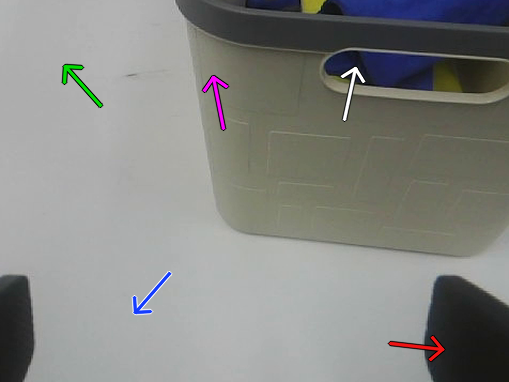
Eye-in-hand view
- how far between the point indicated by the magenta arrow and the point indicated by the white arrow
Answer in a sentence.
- The direct distance between the point indicated by the magenta arrow and the point indicated by the white arrow works out to 16.5 cm.
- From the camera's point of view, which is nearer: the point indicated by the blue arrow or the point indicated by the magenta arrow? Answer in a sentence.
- In the comparison between the point indicated by the blue arrow and the point indicated by the magenta arrow, the closer to the camera is the point indicated by the magenta arrow.
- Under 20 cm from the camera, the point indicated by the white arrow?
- no
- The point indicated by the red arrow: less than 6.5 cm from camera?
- no
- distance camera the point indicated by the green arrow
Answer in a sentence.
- The distance between the lens and the point indicated by the green arrow is 53.6 cm.
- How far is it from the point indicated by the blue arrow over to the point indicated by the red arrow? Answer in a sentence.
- The distance separating the point indicated by the blue arrow and the point indicated by the red arrow is roughly 29.5 cm.
